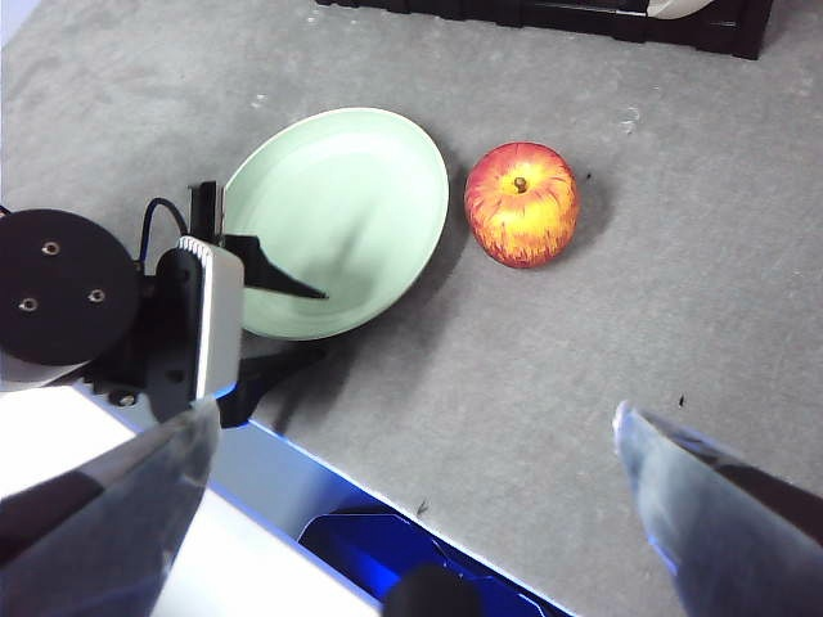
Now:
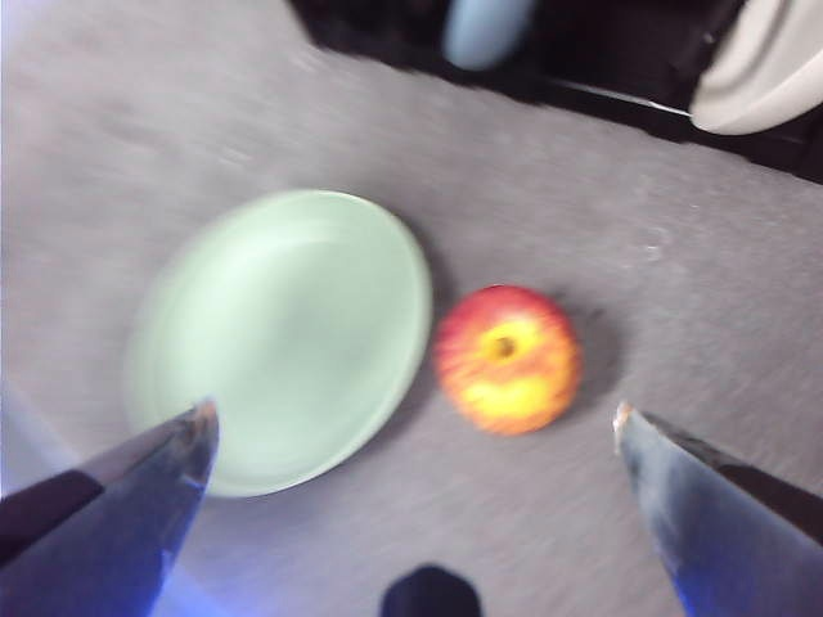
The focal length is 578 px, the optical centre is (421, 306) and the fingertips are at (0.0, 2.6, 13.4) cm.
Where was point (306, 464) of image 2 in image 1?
[355, 312]
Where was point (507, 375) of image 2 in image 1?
[522, 202]
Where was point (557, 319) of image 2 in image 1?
[558, 159]
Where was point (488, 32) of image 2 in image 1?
out of view
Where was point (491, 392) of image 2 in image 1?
[511, 216]
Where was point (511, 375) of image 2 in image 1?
[525, 202]
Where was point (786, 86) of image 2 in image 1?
out of view
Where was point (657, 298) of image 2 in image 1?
[634, 159]
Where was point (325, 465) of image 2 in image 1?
[375, 310]
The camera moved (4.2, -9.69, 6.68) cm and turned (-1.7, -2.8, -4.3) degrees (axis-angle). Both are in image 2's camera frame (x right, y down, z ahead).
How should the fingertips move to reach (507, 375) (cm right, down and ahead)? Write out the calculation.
Same point in image 1: (522, 202)
Lens distortion: small
Without the rotation = (522, 202) rotated by (1.7, 2.8, 4.3) degrees = (560, 192)
Shift in y = 192 - 375 = -183 px
Pixels from centre = 192 - 306 = -114 px
Depth = (focal length · move down - pixels from centre · move ahead) / shift = (578 · (-9.69) - (-114) · 6.68) / (-183) = (-5600.82 - (-761.52)) / (-183) = -4839.3 / (-183) = 26.4 cm
Right of the camera = (x - centre x) · depth / focal length = (507 - 421) · 26.4 / 578 = 3.9 cm
Down from the camera = (y - centre y) · depth / focal length = (375 - 306) · 26.4 / 578 = 3.2 cm
From the fingertips = (right, down, depth) - fingertips = (3.9, 3.2, 26.4) - (0.0, 2.6, 13.4) = (3.9, 0.6, 13.0) cm
Would closing now pinch that exact spot? no
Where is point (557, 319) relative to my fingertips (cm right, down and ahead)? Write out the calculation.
Same point in image 1: (558, 159)
Lens distortion: small
Without the rotation = (558, 159) rotated by (1.7, 2.8, 4.3) degrees = (601, 151)
Shift in y = 151 - 319 = -168 px
Pixels from centre = 151 - 306 = -155 px
Depth = (focal length · move down - pixels from centre · move ahead) / shift = (578 · (-9.69) - (-155) · 6.68) / (-168) = (-5600.82 - (-1035.4)) / (-168) = -4565.42 / (-168) = 27.2 cm
Right of the camera = (x - centre x) · depth / focal length = (557 - 421) · 27.2 / 578 = 6.4 cm
Down from the camera = (y - centre y) · depth / focal length = (319 - 306) · 27.2 / 578 = 0.6 cm
From the fingertips = (right, down, depth) - fingertips = (6.4, 0.6, 27.2) - (0.0, 2.6, 13.4) = (6.4, -2.0, 13.8) cm
Would closing now pinch that exact spot? no
